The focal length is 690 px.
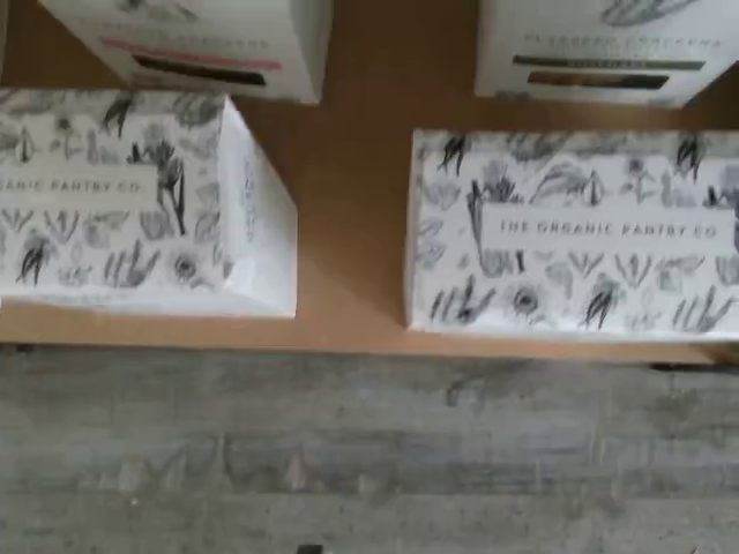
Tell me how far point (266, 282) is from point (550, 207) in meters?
0.129

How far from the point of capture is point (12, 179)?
224 mm

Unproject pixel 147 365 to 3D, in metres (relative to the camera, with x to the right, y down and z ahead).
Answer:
(-0.158, 0.051, 0.475)

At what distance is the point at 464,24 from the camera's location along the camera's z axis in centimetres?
41.6

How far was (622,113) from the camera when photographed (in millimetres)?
412

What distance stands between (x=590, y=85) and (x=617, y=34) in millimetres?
67

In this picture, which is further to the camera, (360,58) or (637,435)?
(637,435)

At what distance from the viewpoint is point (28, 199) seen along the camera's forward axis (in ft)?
0.734

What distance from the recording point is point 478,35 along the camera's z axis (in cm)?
40.0

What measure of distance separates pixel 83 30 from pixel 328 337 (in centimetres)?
20.1

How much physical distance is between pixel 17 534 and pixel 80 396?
9.8cm

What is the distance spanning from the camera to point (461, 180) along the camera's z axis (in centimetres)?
22.1

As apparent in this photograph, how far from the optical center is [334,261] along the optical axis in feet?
1.336

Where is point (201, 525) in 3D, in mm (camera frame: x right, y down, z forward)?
(-118, 156, 463)

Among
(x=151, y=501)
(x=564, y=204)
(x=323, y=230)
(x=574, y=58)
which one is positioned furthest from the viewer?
(x=151, y=501)

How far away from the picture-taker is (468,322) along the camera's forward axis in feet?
0.724

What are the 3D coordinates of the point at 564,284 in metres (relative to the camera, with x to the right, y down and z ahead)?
(0.058, -0.002, 0.219)

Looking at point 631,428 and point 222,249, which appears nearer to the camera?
point 222,249

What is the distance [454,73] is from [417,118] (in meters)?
0.035

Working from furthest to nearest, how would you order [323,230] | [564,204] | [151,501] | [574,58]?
1. [151,501]
2. [323,230]
3. [574,58]
4. [564,204]

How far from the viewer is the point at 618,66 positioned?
0.355 meters

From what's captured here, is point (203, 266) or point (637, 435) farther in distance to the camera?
point (637, 435)

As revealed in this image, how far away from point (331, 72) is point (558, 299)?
250 millimetres
